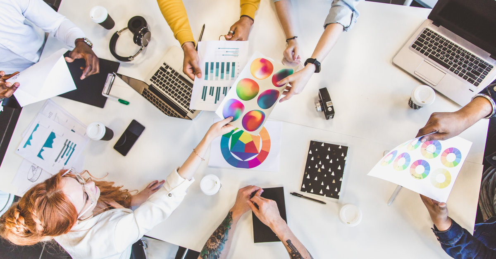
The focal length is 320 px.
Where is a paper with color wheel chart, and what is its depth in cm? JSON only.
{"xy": [425, 166], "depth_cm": 106.6}
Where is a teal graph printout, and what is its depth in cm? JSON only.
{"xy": [217, 72], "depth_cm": 118.0}
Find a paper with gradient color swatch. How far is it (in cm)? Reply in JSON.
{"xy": [253, 93], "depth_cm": 109.8}
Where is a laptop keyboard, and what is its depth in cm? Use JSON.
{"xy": [452, 56], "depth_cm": 113.5}
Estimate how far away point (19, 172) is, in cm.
125.8
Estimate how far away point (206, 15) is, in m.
1.359
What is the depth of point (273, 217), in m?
1.104
